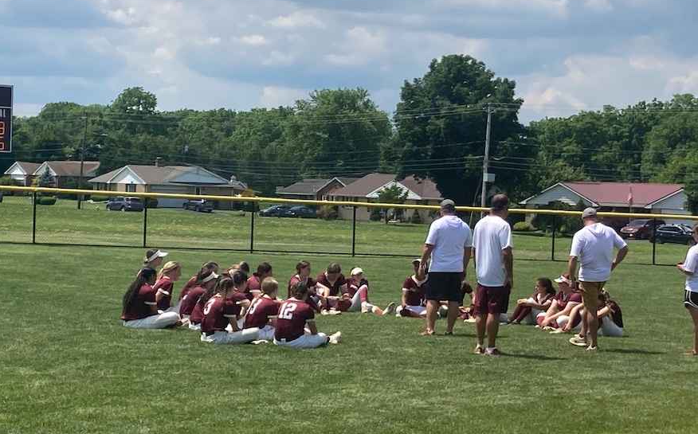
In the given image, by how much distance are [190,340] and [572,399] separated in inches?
197

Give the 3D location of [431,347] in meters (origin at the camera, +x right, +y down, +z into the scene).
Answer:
(1.02, 1.62, 12.02)

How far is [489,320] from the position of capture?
1141 cm

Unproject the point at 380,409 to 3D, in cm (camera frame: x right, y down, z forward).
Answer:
(27, 166, 833)

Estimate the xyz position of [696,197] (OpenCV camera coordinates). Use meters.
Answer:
(24.77, -1.42, 68.79)

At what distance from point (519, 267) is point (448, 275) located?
52.9ft

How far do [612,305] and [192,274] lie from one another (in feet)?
38.9

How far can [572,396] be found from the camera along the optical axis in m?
9.10

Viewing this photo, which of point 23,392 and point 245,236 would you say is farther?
point 245,236

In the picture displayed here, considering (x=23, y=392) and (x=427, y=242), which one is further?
(x=427, y=242)

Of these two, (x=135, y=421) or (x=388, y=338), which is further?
(x=388, y=338)

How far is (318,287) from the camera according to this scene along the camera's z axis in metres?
15.8

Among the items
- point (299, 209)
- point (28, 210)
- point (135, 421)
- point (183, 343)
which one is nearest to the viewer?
point (135, 421)

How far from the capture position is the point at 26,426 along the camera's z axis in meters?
7.37

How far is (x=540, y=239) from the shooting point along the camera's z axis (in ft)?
134

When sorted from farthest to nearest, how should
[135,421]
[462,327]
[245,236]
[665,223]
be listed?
[665,223], [245,236], [462,327], [135,421]

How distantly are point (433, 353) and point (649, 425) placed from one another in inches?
150

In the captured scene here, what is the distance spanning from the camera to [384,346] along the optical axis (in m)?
12.1

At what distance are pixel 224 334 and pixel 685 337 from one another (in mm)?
6619

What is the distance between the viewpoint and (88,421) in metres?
7.58

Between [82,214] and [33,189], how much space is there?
35.8ft

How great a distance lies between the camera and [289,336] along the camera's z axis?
38.1 ft

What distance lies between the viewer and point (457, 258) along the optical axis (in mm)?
12788
